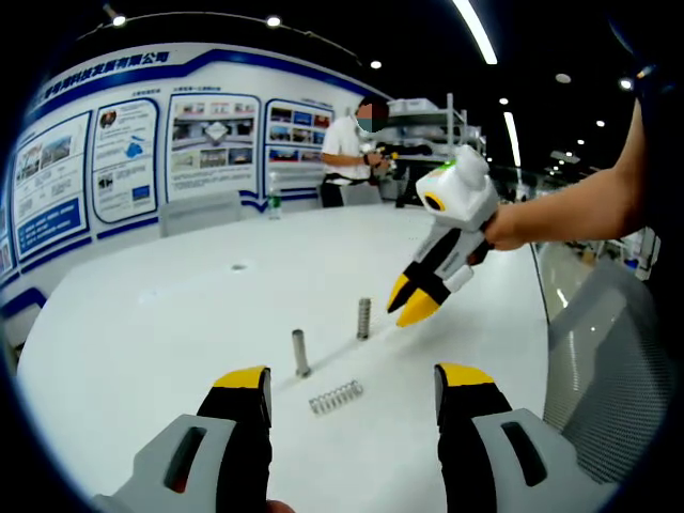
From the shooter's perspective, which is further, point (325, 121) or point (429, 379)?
point (325, 121)

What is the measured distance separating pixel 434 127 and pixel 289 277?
300.1 cm

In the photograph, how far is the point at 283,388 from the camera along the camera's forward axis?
0.653 ft

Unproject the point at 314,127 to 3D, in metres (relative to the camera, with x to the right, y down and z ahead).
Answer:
(-0.398, -1.636, 2.381)

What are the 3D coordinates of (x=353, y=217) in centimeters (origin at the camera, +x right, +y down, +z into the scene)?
(2.8, -22.5, 111.4)

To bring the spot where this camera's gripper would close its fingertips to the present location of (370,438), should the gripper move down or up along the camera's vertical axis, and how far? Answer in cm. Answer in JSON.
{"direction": "down", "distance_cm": 9.2}

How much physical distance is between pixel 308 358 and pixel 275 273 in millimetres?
260

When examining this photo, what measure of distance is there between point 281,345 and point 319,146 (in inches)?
108.75

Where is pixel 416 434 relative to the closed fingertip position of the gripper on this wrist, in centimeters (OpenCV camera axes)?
(5.7, 9.2, 3.5)

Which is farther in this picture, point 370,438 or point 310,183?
point 310,183

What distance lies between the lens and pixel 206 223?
0.910 m

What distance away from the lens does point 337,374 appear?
0.730ft

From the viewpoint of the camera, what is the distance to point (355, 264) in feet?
1.725

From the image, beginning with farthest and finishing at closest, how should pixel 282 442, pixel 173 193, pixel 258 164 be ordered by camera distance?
pixel 258 164, pixel 173 193, pixel 282 442

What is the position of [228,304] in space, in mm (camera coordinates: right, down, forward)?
(-200, 69, 338)

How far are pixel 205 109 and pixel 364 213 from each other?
1.826 meters

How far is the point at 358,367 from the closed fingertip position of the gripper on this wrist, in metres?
0.132

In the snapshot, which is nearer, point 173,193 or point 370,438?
point 370,438

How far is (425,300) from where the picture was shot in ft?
0.723

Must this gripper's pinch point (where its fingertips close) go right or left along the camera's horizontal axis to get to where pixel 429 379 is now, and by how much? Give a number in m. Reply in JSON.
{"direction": "right", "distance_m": 0.085}

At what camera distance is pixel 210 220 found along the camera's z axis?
36.21 inches

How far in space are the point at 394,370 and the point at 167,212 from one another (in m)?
1.069

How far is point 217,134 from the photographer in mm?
1631

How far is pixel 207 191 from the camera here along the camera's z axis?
1.789m

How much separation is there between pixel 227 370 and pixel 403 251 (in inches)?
20.89

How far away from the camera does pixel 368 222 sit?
0.990 metres

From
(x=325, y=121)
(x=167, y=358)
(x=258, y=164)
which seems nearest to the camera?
(x=167, y=358)
